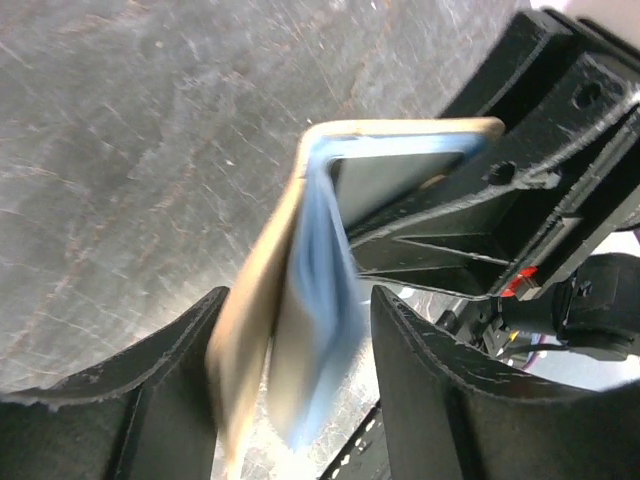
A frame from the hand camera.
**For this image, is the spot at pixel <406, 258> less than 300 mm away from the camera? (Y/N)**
Y

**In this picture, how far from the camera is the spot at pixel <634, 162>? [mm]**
The depth is 146 mm.

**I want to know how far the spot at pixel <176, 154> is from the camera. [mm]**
243 mm or so.

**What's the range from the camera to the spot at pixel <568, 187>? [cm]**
I'd say 14.9 cm.

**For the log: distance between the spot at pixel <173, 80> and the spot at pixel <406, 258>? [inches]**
It comes to 6.5 in.

